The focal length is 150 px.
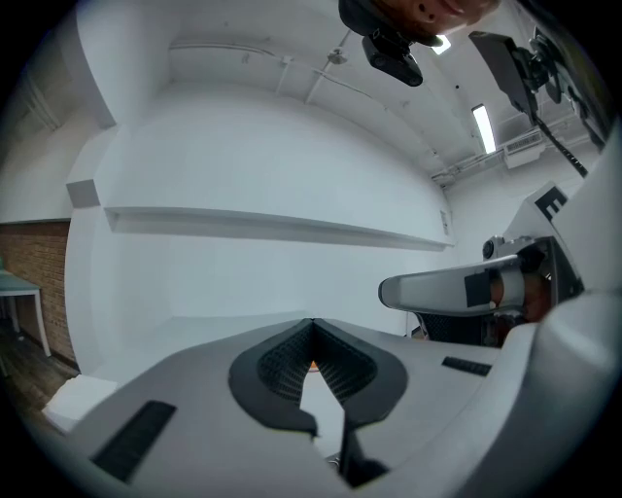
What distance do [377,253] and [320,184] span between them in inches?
40.82

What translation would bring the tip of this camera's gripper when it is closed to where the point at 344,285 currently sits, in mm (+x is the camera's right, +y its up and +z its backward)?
(312, -314, -1285)

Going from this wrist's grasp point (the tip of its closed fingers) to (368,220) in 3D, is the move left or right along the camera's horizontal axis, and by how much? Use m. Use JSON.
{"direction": "right", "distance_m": 0.595}

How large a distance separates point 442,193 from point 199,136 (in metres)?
4.931

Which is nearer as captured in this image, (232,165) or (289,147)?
(232,165)

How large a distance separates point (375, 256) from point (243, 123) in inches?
77.15

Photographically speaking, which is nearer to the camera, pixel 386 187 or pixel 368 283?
pixel 368 283

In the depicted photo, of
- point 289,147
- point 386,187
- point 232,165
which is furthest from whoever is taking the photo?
point 386,187

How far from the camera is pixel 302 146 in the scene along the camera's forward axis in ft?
4.136

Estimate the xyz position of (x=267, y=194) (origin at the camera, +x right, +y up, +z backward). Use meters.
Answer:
(-0.335, 0.412, -1.049)

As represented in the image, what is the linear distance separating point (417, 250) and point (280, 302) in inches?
88.26

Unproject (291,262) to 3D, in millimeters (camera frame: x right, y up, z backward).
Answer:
(-174, -117, -1209)

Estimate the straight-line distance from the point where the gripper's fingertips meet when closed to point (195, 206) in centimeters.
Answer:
110.8

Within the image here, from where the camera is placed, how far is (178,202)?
0.762m

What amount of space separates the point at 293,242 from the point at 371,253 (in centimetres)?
93.4

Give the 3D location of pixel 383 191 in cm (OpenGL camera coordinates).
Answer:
(91.5, 73.2, -169.8)

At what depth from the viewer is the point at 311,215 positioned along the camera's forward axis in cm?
118.6

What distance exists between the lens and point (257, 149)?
105.7 cm

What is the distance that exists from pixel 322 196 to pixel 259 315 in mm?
1112

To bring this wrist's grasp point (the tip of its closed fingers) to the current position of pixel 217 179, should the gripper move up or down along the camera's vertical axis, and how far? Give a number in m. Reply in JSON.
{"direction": "up", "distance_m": 0.553}

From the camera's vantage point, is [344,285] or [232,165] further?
[344,285]

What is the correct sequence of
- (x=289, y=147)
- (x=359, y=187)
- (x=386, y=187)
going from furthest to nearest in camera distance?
1. (x=386, y=187)
2. (x=359, y=187)
3. (x=289, y=147)

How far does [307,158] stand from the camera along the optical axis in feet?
4.141

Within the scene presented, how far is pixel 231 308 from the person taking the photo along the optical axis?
0.956m

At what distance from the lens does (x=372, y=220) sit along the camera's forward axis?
1507 millimetres

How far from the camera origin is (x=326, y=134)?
143.0cm

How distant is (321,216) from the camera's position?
1226mm
